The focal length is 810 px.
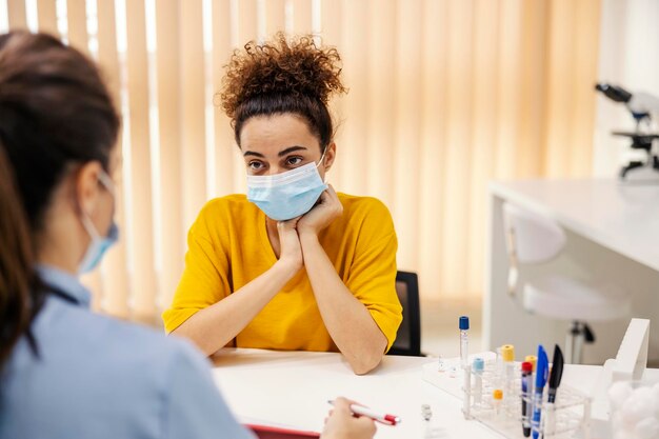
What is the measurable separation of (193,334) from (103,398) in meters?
0.91

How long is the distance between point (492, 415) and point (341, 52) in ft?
7.41

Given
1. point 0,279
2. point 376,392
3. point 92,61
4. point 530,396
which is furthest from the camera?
point 376,392

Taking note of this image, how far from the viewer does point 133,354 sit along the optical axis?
719mm

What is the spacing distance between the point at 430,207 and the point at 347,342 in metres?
2.02

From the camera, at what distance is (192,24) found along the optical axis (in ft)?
10.6

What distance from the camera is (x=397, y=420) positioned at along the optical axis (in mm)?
1285

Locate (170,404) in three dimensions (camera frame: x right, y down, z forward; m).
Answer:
(-0.14, 0.16, 0.72)

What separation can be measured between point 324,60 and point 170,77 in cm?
162

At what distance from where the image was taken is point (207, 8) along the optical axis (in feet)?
10.7

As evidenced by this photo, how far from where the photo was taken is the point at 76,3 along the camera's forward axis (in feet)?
10.3

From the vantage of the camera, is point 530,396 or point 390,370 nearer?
point 530,396

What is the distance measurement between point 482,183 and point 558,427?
242cm

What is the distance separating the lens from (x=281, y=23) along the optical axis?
10.7 feet

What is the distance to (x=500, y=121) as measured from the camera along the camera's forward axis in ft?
11.6

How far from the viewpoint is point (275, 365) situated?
158 cm

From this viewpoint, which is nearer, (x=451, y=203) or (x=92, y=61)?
(x=92, y=61)

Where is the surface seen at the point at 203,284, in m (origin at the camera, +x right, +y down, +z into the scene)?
(-0.27, 0.14, 1.72)

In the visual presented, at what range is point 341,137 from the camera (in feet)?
11.1

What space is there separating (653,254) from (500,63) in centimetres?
155

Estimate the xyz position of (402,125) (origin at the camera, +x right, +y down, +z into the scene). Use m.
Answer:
(0.31, -0.40, 3.45)

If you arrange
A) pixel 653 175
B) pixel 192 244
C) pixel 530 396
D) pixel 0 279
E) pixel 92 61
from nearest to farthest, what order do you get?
pixel 0 279
pixel 92 61
pixel 530 396
pixel 192 244
pixel 653 175

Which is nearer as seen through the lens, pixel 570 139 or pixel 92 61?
pixel 92 61
